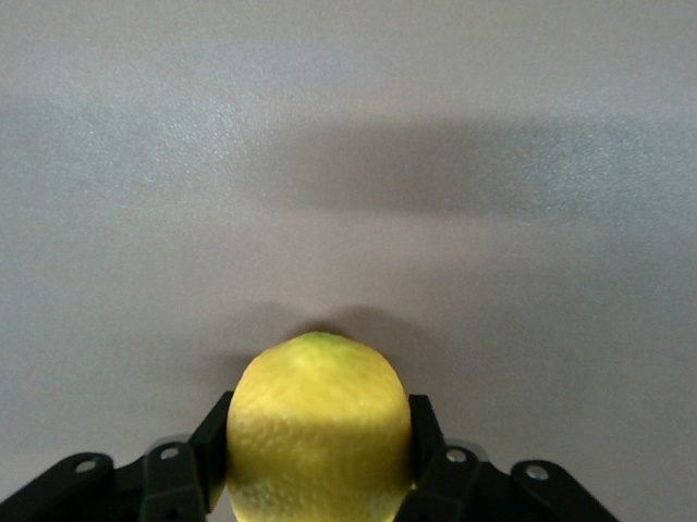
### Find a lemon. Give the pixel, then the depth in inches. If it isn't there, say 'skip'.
column 316, row 409, 4.7 in

